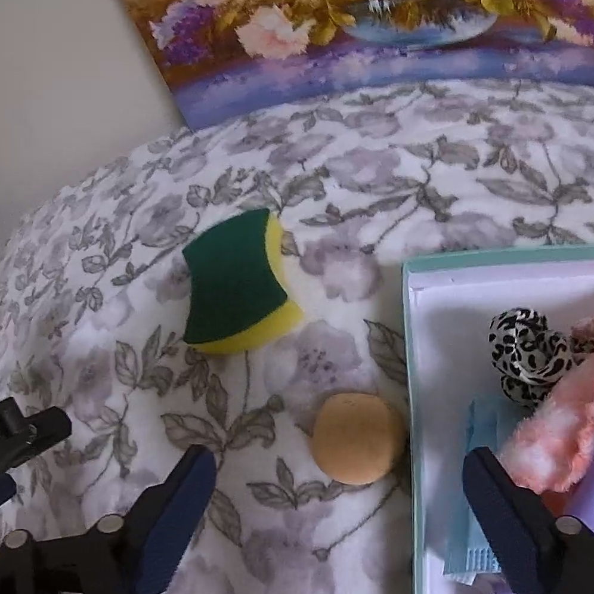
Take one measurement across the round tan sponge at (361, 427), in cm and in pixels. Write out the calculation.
True size ≈ 4.9 cm
Opposite edges: (348, 484), (369, 394)
Size in pixels = sqrt((369 - 348)^2 + (484 - 394)^2) = 92 px
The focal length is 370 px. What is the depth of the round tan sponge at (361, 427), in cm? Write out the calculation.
Distance from the camera = focal length * true size / size in pixels = 370 * 4.9 / 92 = 19.7 cm
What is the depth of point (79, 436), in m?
0.251
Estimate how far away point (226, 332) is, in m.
0.218
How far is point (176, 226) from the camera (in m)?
0.320
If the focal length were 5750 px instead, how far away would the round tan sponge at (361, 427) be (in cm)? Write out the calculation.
Distance from the camera = focal length * true size / size in pixels = 5750 * 4.9 / 92 = 306.3 cm
